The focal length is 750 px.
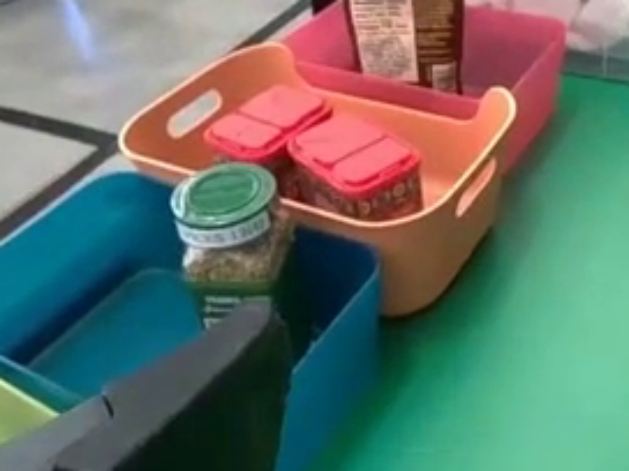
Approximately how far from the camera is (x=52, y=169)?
97.71 inches

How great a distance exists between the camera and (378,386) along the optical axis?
0.391 m

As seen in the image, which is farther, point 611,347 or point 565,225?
point 565,225

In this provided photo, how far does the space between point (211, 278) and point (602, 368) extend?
0.656 ft

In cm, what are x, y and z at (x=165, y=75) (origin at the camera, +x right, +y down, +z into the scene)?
(-54.4, -60.5, 292.0)

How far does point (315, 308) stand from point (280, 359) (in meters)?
0.307

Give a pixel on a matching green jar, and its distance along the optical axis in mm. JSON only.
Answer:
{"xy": [230, 229], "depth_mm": 332}

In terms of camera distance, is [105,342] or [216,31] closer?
[105,342]

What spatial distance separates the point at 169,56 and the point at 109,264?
2702 millimetres

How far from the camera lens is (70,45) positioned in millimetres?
3267

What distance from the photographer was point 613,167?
50.8 cm

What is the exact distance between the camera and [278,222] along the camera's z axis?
358mm

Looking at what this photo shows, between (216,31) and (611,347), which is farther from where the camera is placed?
(216,31)

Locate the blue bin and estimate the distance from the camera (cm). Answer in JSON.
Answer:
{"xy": [137, 303], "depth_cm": 47.2}

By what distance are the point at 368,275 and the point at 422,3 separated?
22.5 centimetres

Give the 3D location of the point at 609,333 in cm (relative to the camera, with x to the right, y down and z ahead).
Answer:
(15.9, 5.4, 38.8)

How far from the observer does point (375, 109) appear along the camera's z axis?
508 mm

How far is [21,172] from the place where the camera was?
2497 millimetres

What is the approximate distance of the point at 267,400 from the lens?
0.316 feet
